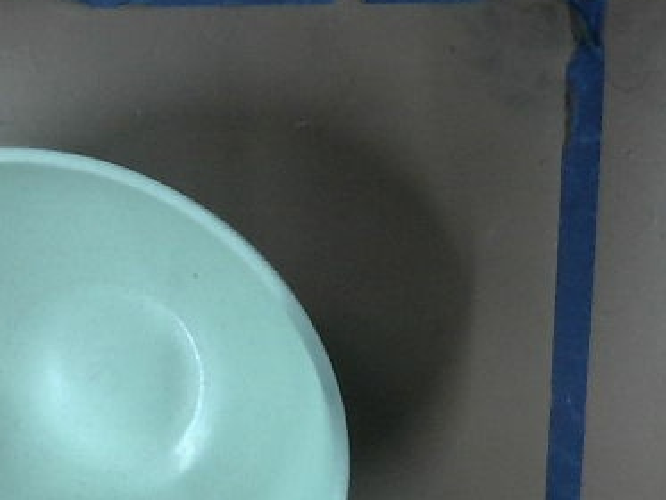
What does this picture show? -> It shows part of a pale green bowl on a brownish-grey surface marked with blue tape.
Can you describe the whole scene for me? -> A pale mint-green bowl sits at the lower left, partly cut off by the edge of the photo, on a plain brownish-grey surface. It casts a soft dark shadow to its right. Strips of blue tape run along the top and down the right side.
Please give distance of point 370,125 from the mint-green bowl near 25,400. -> about 4.8 inches
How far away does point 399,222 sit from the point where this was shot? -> about 8.7 inches
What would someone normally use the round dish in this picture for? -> It is a bowl, normally used for holding or serving food.
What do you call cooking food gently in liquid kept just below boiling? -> Simmering
